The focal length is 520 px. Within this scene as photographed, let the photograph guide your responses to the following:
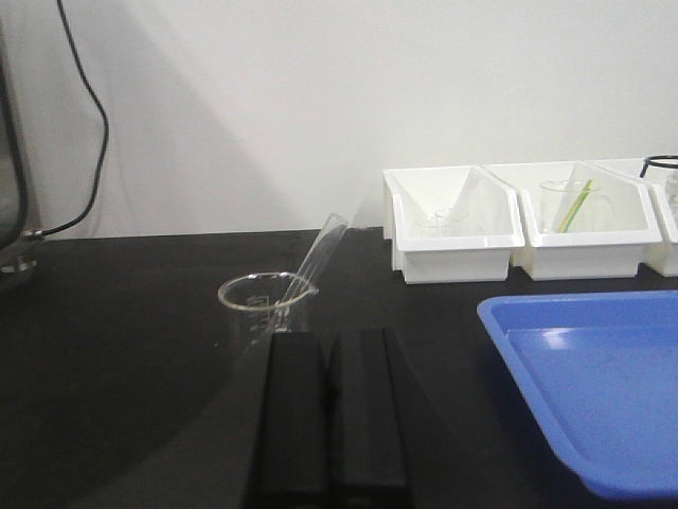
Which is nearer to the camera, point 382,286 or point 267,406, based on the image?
point 267,406

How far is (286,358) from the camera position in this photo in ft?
0.346

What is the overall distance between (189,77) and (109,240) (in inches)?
12.30

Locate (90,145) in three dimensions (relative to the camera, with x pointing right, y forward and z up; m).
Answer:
(-0.398, 0.902, 0.155)

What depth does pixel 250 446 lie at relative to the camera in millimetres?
76

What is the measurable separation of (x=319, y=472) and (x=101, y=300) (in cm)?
67.0

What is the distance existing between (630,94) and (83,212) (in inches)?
36.77

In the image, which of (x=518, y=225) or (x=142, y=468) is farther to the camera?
(x=518, y=225)

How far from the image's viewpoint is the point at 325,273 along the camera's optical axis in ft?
2.407

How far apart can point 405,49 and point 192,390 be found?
624 millimetres

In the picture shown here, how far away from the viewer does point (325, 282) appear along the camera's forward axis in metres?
0.698

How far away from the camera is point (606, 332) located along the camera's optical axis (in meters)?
0.539

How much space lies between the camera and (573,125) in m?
0.876

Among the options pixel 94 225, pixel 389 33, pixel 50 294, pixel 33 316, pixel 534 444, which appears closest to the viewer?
pixel 534 444

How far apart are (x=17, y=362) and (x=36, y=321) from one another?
0.313 ft

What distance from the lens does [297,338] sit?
112mm

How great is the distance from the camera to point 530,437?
40.0cm

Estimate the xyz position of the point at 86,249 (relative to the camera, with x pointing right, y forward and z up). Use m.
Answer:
(-0.397, 0.886, -0.021)

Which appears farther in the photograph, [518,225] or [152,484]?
[518,225]

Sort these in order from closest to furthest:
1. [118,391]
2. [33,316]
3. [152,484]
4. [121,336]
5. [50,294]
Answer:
1. [152,484]
2. [118,391]
3. [121,336]
4. [33,316]
5. [50,294]

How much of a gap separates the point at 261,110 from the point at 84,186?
0.337 meters

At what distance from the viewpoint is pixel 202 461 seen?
0.073 metres

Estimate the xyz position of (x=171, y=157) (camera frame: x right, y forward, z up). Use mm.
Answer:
(-263, 906, 136)
